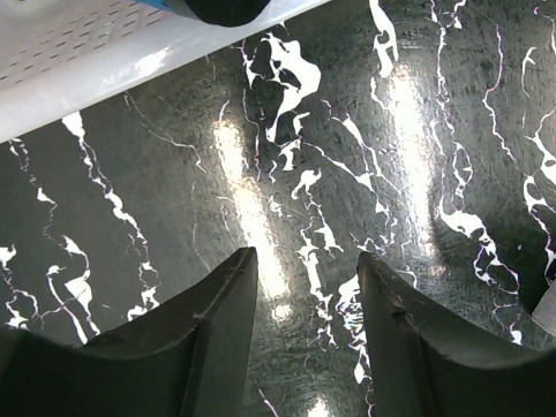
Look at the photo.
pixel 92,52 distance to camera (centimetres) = 15.4
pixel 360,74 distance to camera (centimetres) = 25.0
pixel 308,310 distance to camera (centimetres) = 29.6
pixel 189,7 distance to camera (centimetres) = 12.9
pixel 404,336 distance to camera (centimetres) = 8.4
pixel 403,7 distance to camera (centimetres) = 23.9
